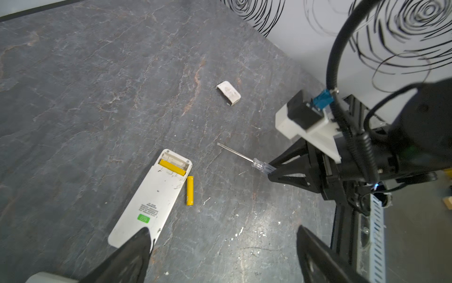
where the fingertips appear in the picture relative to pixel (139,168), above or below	below
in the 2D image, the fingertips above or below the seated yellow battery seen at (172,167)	below
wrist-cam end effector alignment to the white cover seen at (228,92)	right by 2cm, up by 2cm
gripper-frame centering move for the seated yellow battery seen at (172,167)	left by 8cm, down by 6cm
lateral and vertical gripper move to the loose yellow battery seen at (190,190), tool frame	left by 5cm, down by 9cm
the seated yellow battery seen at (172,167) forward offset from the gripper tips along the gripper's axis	15cm
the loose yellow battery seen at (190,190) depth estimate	25cm
